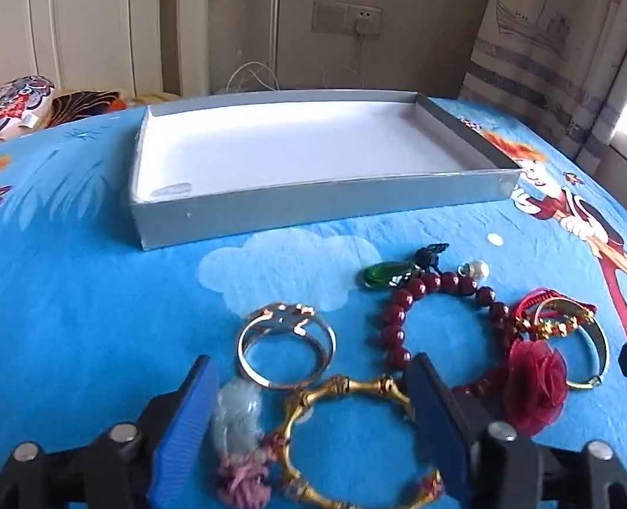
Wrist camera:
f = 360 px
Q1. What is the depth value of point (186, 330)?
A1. approx. 15.8 cm

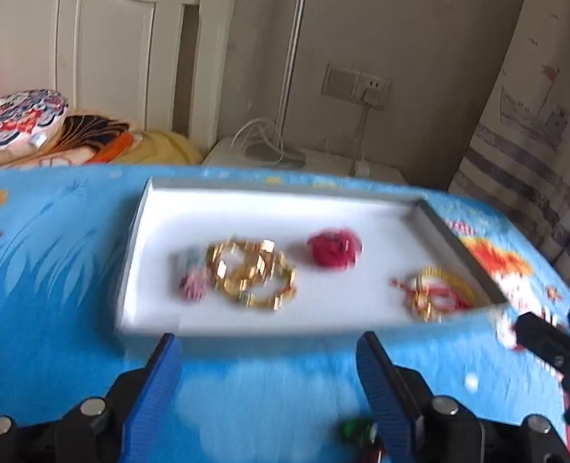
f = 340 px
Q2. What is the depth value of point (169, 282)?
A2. approx. 22.4 cm

